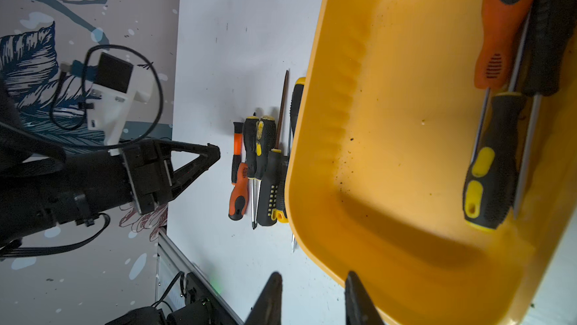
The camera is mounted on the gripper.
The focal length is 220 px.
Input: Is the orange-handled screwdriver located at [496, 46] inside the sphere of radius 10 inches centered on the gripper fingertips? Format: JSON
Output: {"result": true}
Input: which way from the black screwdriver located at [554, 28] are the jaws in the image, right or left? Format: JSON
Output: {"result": "left"}
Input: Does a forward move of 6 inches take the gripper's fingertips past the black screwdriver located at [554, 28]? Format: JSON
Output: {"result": true}
